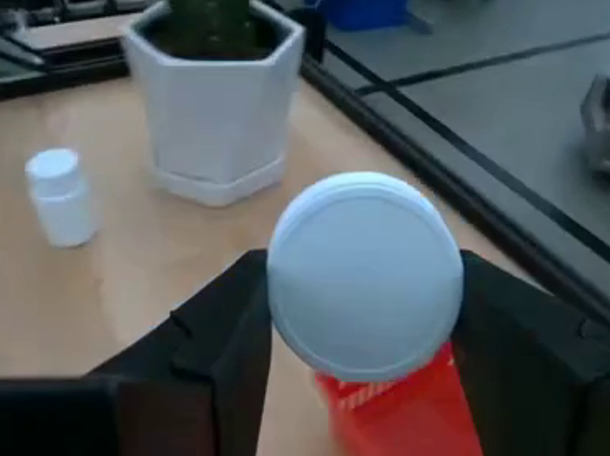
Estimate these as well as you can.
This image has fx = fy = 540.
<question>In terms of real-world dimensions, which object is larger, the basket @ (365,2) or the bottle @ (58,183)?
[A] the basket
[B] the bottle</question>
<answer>A</answer>
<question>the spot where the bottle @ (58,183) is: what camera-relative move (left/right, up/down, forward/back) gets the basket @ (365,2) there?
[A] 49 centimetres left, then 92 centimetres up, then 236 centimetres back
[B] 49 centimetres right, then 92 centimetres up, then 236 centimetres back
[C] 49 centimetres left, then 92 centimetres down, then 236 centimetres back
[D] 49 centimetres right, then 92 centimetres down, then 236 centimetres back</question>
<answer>C</answer>
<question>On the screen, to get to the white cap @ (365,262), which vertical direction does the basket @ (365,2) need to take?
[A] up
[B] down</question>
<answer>B</answer>
